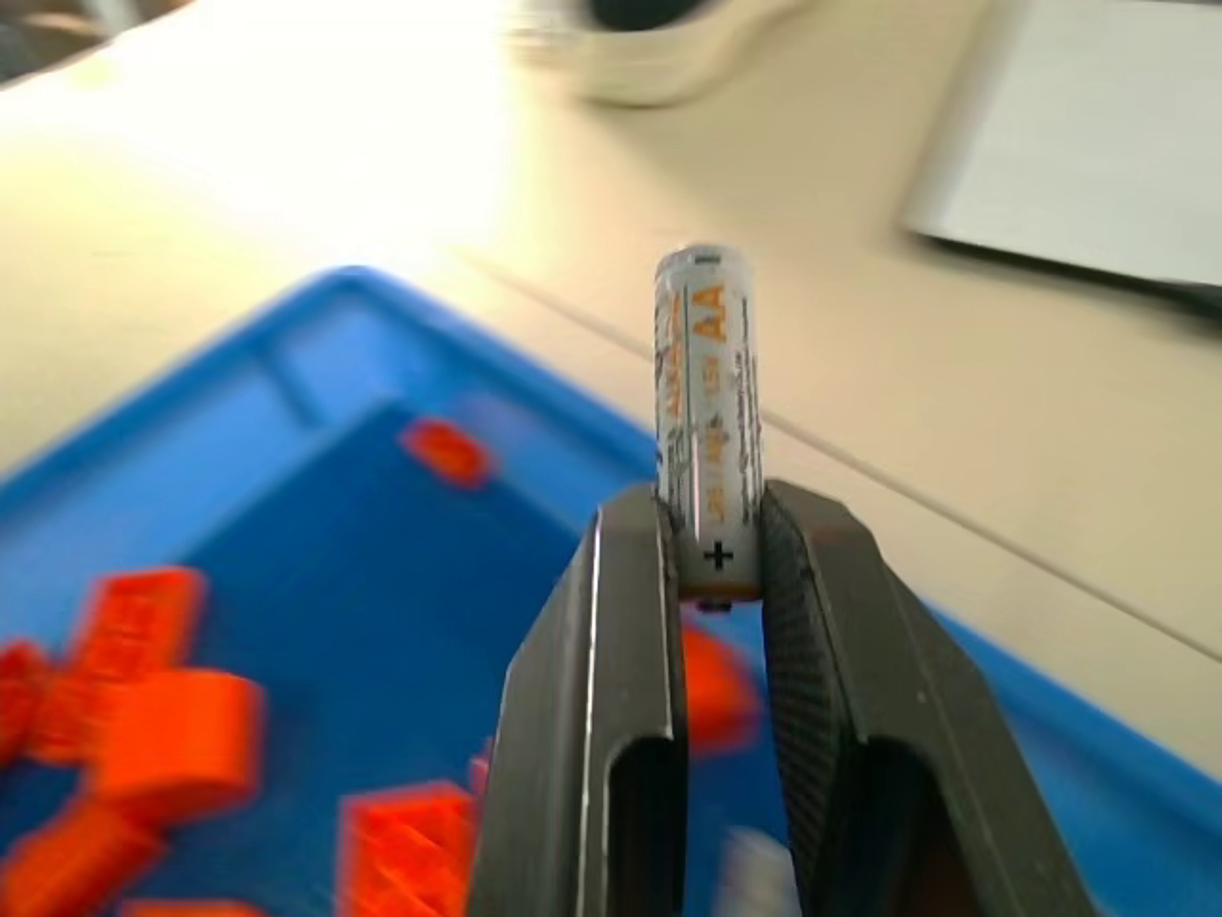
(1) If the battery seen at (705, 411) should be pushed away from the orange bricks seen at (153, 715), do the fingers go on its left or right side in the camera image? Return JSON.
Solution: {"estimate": "left"}
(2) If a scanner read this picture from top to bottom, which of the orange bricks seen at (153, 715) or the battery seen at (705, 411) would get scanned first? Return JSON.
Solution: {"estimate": "the battery"}
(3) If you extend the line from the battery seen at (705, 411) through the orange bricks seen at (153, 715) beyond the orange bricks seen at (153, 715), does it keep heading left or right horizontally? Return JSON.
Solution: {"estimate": "left"}
